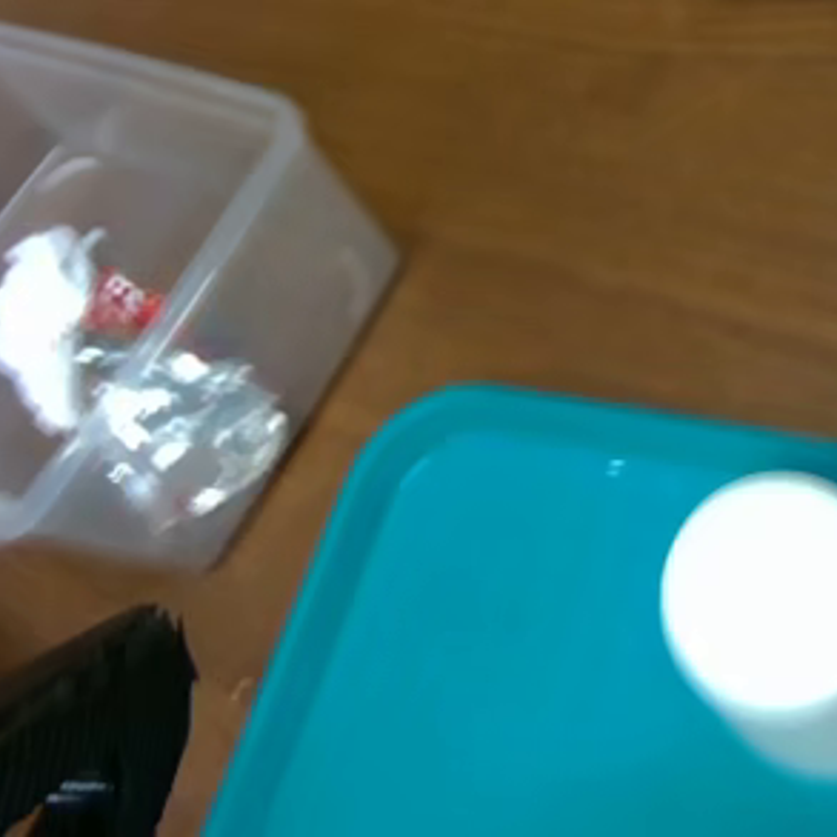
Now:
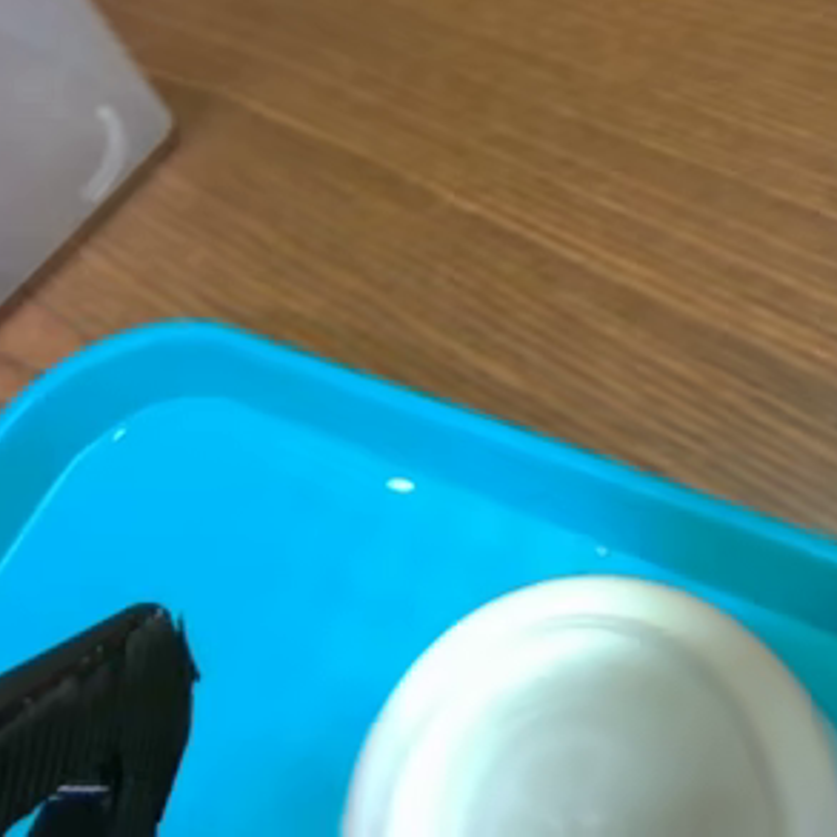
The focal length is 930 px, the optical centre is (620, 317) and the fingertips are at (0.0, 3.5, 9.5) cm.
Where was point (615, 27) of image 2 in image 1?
[688, 134]
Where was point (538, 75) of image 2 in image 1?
[641, 178]
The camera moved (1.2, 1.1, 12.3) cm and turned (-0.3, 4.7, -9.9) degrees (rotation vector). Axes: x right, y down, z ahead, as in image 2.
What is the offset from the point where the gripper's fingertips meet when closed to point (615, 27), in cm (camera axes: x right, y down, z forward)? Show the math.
Match in image 1: (688, 134)
Lens distortion: small
Corrected for the turn = (688, 134) rotated by (0.3, -4.7, 9.9) degrees = (643, 138)
Disparity in y = 138 - 27 = 111 px
Pixels from centre = 138 - 317 = -179 px
Depth = (focal length * move down - pixels from centre * move ahead) / disparity = (930 * 1.1 - (-179) * 12.3) / 111 = (1023 - (-2201.7)) / 111 = 3224.7 / 111 = 29.1 cm
Right of the camera = (x - centre x) * depth / focal length = (615 - 620) * 29.1 / 930 = -0.2 cm
Down from the camera = (y - centre y) * depth / focal length = (27 - 317) * 29.1 / 930 = -9.1 cm
From the fingertips = (right, down, depth) - fingertips = (-0.2, -9.1, 29.1) - (0.0, 3.5, 9.5) = (-0.2, -12.6, 19.6) cm
If I closed now, would that point be between the fingertips? no
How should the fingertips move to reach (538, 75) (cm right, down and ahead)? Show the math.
Match in image 1: (641, 178)
Lens distortion: small
Corrected for the turn = (641, 178) rotated by (0.3, -4.7, 9.9) degrees = (589, 172)
Disparity in y = 172 - 75 = 97 px
Pixels from centre = 172 - 317 = -145 px
Depth = (focal length * move down - pixels from centre * move ahead) / disparity = (930 * 1.1 - (-145) * 12.3) / 97 = (1023 - (-1783.5)) / 97 = 2806.5 / 97 = 28.9 cm
Right of the camera = (x - centre x) * depth / focal length = (538 - 620) * 28.9 / 930 = -2.5 cm
Down from the camera = (y - centre y) * depth / focal length = (75 - 317) * 28.9 / 930 = -7.5 cm
From the fingertips = (right, down, depth) - fingertips = (-2.5, -7.5, 28.9) - (0.0, 3.5, 9.5) = (-2.5, -11.0, 19.4) cm
If I closed now, would that point be between the fingertips? no
